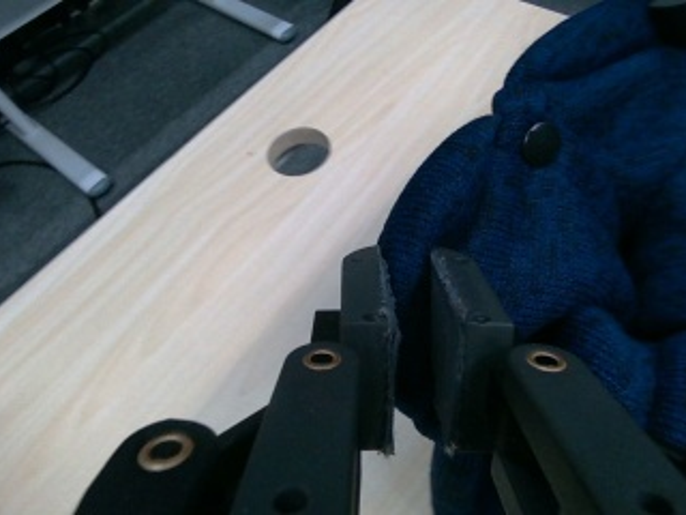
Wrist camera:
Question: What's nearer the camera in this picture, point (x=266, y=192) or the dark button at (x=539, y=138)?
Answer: dark button at (x=539, y=138)

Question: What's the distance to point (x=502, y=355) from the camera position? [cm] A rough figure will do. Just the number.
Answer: 7

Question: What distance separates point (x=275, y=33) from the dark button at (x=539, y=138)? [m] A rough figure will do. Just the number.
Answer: 1.66

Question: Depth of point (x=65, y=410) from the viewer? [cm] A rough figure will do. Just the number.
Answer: 29

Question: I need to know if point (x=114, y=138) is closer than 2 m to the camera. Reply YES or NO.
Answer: YES

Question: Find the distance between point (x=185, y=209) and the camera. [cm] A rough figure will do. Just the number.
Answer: 35

